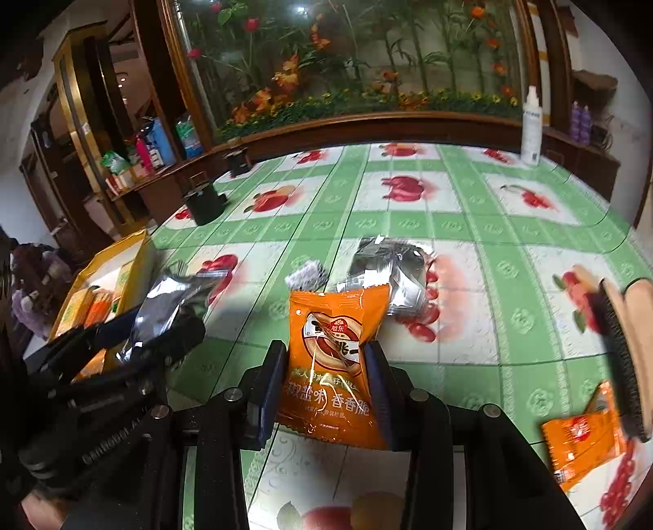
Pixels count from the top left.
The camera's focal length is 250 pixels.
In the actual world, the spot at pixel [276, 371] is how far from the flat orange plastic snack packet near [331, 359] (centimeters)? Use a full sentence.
The real-world distance between the spot at pixel [276, 371] and the flat orange plastic snack packet near [331, 359] is approximately 2.7 cm.

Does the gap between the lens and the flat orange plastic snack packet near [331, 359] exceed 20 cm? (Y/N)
N.

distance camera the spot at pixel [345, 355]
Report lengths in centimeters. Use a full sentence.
In camera coordinates, the spot at pixel [345, 355] has a depth of 11.3 cm.

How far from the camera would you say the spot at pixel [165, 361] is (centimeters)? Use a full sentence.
The distance from the camera to the spot at pixel [165, 361] is 10.5 cm.

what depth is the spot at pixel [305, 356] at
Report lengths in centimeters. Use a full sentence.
The camera is separated from the spot at pixel [305, 356] by 11.2 cm.

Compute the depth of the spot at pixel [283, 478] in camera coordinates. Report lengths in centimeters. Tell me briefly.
The spot at pixel [283, 478] sits 11.3 cm from the camera.

